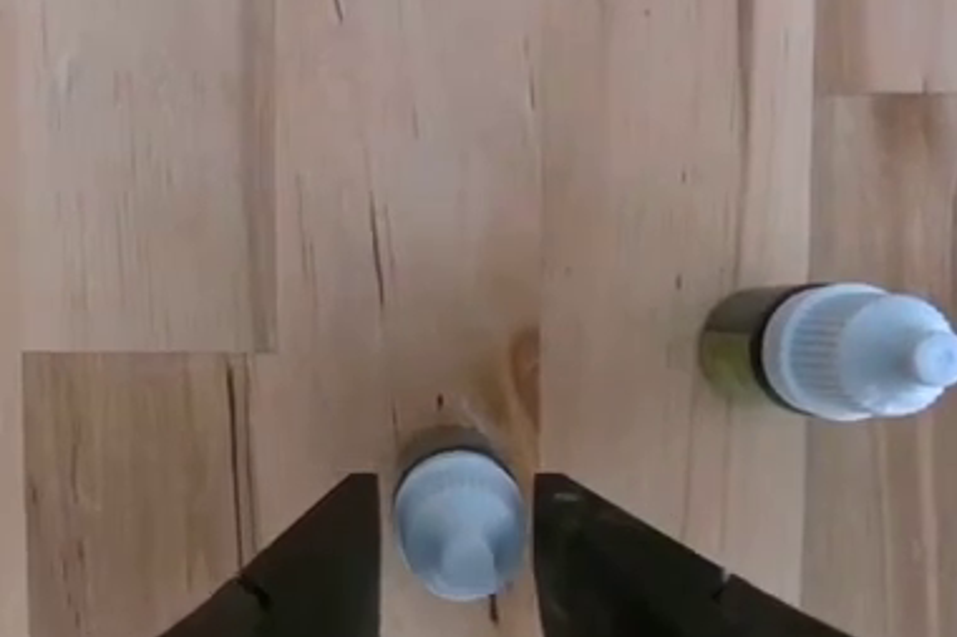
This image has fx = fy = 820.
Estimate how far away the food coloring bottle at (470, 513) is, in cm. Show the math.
Real span ≈ 1.6 cm
Edges: (396, 513), (525, 513)
Span in the image = 525 − 396 = 129 px
Depth = focal length × real span ÷ span in the image = 820 × 1.6 ÷ 129 = 10.2 cm
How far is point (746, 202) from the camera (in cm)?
13.4
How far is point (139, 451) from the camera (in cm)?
13.8
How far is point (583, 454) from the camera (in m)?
0.136
